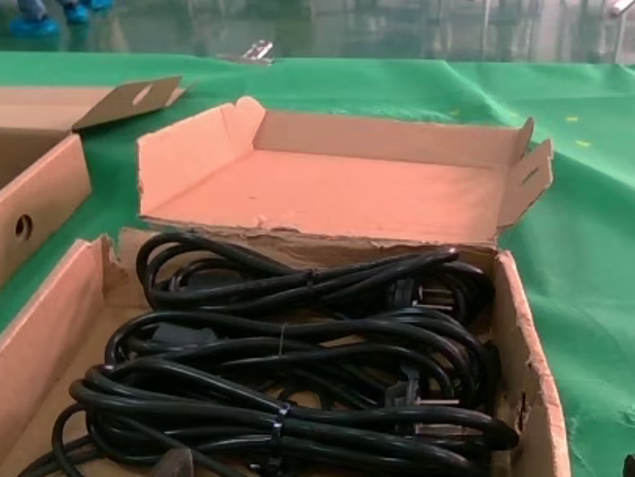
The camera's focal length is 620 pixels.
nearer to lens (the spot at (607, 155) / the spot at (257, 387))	the spot at (257, 387)
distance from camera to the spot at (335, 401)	30.7 cm
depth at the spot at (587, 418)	28.3 cm
